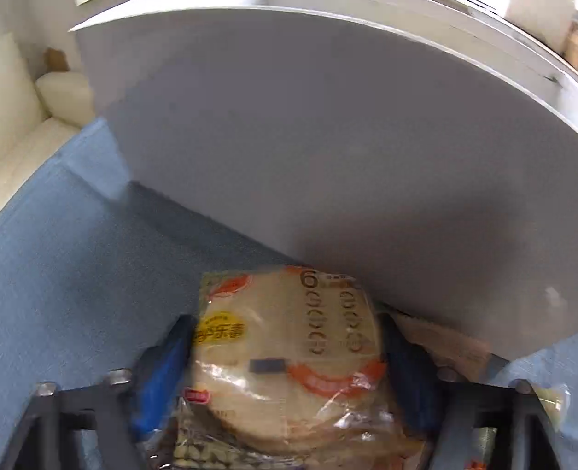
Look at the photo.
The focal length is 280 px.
Could you estimate how far point x=370, y=254 is from the camera? Roughly is fine.
112 millimetres.

What's the camera depth reading for point x=387, y=12? Roughly is fine.
177 millimetres.

Tell me which of point x=211, y=65 and point x=216, y=320 sits nearer to the lens.
Point x=211, y=65.

Range to point x=116, y=113? Roughly is fine.
124 millimetres.

